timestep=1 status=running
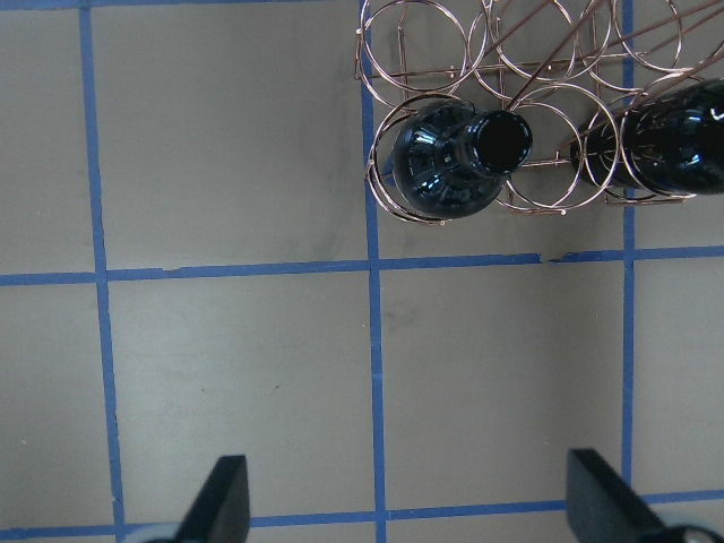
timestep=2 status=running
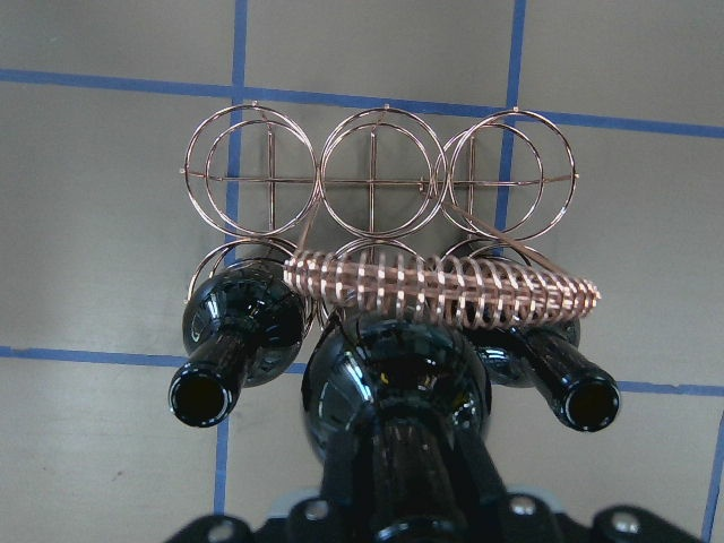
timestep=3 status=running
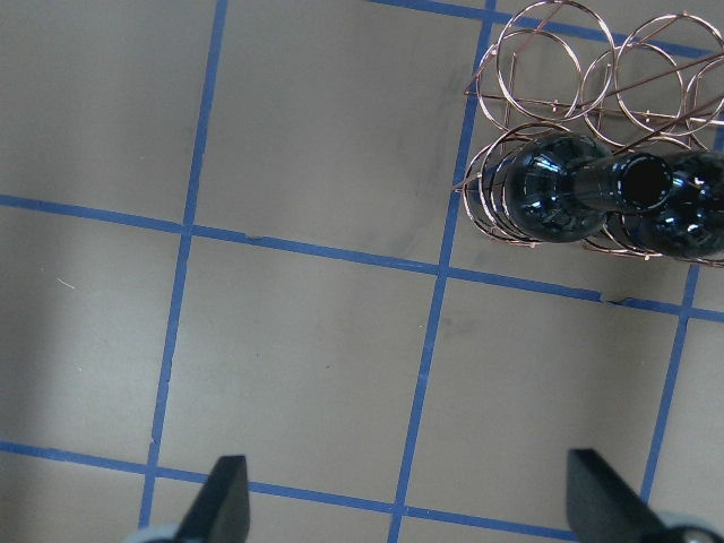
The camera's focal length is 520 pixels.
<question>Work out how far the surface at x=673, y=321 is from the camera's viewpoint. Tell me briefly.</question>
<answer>Close to 50.4 centimetres.</answer>
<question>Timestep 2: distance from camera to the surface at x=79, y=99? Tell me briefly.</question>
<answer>About 44.2 centimetres.</answer>
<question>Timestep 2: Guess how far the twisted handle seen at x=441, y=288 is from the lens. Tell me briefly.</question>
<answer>14.4 centimetres from the camera.</answer>
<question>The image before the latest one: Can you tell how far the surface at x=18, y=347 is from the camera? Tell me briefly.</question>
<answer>Looks like 46.5 centimetres.</answer>
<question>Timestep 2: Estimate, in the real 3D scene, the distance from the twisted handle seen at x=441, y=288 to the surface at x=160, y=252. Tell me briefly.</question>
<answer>Around 37.7 centimetres.</answer>
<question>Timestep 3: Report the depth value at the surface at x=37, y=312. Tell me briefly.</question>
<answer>Depth: 49.9 centimetres.</answer>
